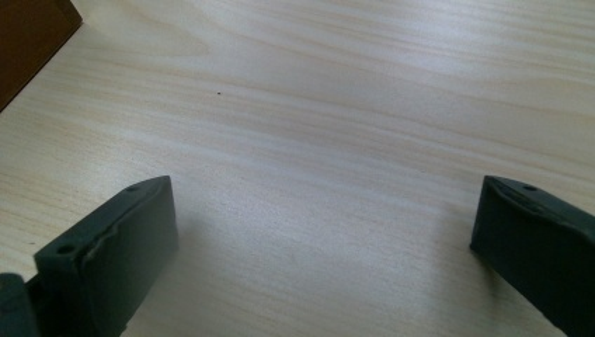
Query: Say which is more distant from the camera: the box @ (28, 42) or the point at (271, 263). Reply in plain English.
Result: The box @ (28, 42) is more distant.
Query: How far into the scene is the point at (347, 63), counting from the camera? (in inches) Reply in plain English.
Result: 5.2 inches from the camera.
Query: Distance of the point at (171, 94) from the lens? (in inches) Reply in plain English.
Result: The depth is 4.9 inches.
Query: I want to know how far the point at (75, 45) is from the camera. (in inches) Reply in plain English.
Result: Approximately 5.4 inches.
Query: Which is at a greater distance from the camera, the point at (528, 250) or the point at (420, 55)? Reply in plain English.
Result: The point at (420, 55) is deeper.
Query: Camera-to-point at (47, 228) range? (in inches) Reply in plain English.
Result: It's 3.9 inches away.
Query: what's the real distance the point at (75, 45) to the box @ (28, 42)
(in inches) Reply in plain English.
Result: The distance is about 0.7 inches.
